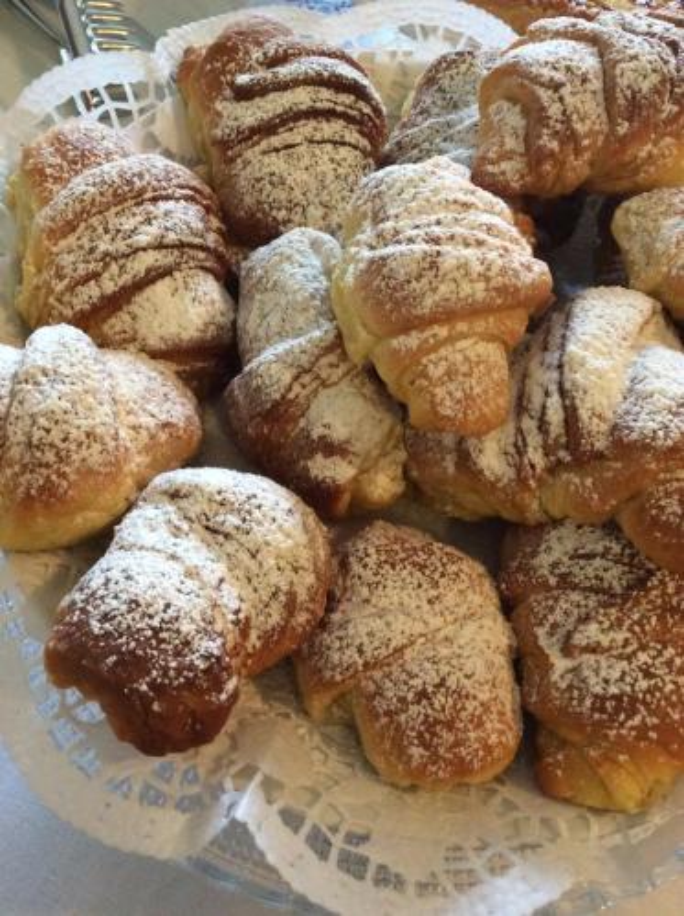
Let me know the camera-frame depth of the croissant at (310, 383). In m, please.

Approximately 0.464 m.

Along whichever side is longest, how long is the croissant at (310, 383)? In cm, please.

Best guess, 8.5 cm.

